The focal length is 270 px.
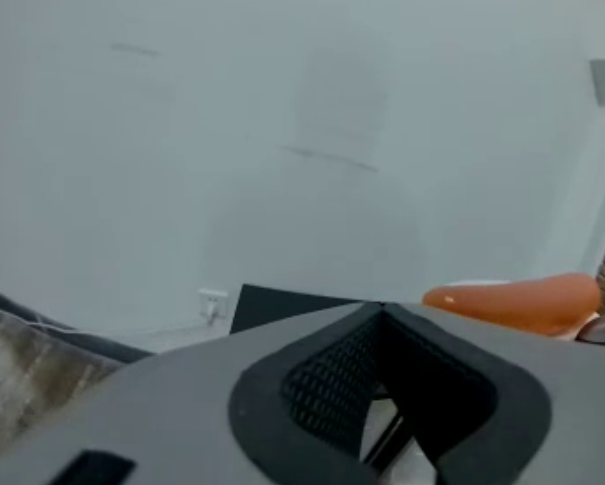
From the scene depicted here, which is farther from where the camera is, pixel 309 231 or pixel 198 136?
pixel 309 231

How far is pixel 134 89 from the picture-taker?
1.893ft

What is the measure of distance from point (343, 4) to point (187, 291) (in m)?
0.918

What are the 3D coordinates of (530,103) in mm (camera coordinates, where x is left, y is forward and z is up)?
(-767, 604, 449)

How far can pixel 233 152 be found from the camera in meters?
0.660

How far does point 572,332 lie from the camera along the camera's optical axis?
0.485ft

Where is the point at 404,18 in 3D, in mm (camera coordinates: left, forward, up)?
(-244, 503, 587)

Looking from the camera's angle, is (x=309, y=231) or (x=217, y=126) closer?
(x=217, y=126)

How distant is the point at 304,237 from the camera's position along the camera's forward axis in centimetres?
77.4

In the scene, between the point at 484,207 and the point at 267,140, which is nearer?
the point at 267,140

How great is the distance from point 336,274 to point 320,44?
2.144 ft

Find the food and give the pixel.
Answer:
[517, 302]

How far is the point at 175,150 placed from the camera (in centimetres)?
65.2

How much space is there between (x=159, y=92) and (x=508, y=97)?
3.394 ft

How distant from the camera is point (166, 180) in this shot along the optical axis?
68.6cm

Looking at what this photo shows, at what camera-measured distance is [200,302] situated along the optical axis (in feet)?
2.806

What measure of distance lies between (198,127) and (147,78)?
0.184 meters

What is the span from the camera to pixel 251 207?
2.385ft
